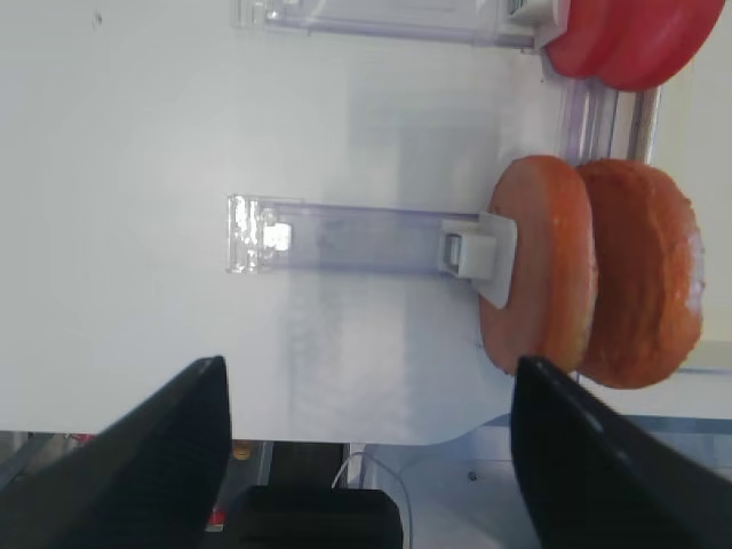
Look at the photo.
**distance from camera to point column 357, row 207?**
Around 28.6 centimeters.

**How far off is point column 357, row 207 from point column 203, row 507?**
Around 19.5 centimeters.

**I want to know how far point column 199, row 479 is from the camera.**
Around 10.2 centimeters.

**Need the closer of point column 292, row 263 and point column 203, row 507 to the camera.**
Point column 203, row 507.

**i need the depth for point column 636, row 488**
Around 7.0 centimeters.

